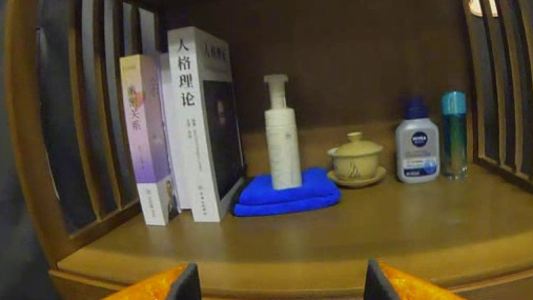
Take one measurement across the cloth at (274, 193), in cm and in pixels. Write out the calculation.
Real size ≈ 12.5 cm
Opposite edges: (238, 199), (335, 185)
Size in pixels = √((335 - 238)² + (199 - 185)²) = 98 px
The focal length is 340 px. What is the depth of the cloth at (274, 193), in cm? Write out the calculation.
Distance from the camera = focal length · real size / size in pixels = 340 · 12.5 / 98 = 43.4 cm
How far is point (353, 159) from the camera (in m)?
0.467
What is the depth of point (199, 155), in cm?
39.6
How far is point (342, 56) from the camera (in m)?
0.539
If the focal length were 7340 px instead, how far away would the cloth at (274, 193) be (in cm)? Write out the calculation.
Distance from the camera = focal length · real size / size in pixels = 7340 · 12.5 / 98 = 936.2 cm
